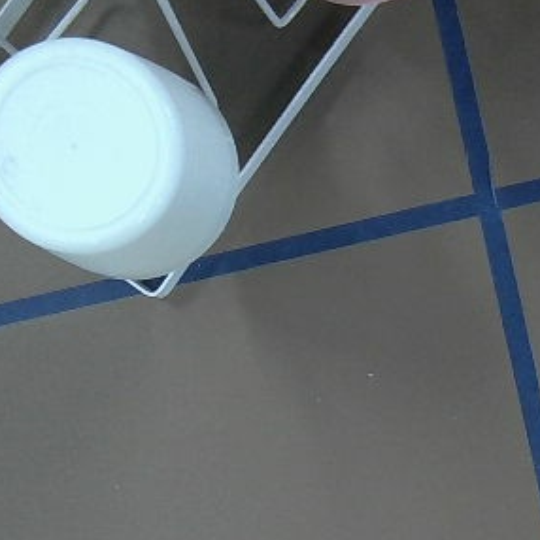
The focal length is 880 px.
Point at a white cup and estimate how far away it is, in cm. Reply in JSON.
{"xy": [101, 155], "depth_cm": 23.1}
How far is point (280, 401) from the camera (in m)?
0.393
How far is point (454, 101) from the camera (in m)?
0.384
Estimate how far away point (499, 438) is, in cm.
38.9
